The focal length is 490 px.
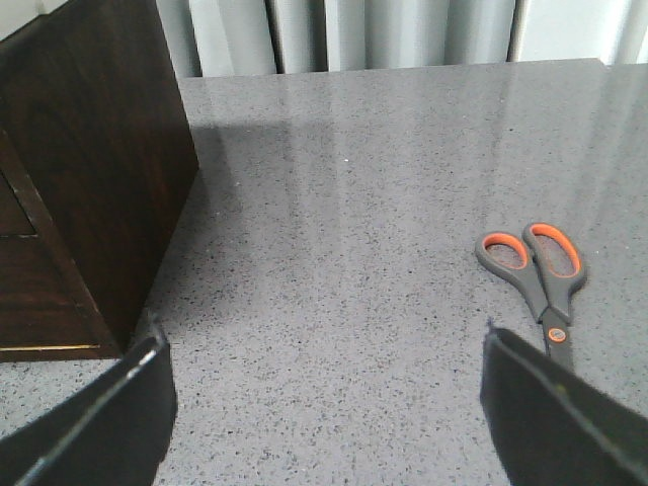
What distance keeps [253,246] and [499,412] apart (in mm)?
354

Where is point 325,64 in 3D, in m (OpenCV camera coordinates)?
(-0.004, -0.251, 0.743)

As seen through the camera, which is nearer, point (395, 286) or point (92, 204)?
point (92, 204)

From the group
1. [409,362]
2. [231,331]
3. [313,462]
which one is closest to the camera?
[313,462]

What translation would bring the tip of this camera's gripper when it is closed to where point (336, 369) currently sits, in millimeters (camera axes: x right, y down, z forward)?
(5, 60, 215)

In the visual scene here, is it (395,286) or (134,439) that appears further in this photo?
(395,286)

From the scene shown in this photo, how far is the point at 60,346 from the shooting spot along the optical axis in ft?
1.125

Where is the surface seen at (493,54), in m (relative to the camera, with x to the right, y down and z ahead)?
(0.234, -0.251, 0.704)

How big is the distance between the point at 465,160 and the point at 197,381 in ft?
1.125

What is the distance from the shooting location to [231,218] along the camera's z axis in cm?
46.8

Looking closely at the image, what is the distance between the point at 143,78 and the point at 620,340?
1.308 ft

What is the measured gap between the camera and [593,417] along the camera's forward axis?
0.249 ft

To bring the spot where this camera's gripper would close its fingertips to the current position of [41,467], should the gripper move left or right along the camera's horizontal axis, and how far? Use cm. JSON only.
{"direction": "left", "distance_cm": 3.9}

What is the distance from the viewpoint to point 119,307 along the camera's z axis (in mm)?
345

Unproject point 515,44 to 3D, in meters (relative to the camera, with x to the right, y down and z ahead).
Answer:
(0.263, -0.263, 0.699)

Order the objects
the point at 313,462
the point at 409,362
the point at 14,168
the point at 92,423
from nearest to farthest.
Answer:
1. the point at 92,423
2. the point at 14,168
3. the point at 313,462
4. the point at 409,362

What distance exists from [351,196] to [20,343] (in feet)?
0.965

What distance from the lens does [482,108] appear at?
601 mm

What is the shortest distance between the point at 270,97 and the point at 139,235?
13.59 inches

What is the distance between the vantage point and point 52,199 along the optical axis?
0.888 ft

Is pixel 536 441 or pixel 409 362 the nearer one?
pixel 536 441

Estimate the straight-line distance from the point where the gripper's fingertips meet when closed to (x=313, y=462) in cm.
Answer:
19.6

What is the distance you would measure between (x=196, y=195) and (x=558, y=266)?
33.7 cm

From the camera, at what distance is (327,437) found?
11.66 inches

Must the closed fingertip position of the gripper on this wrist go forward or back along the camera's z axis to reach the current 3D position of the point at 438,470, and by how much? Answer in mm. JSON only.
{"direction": "forward", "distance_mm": 161}

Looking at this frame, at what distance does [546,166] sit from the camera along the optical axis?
499 millimetres

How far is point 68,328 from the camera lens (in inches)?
13.00
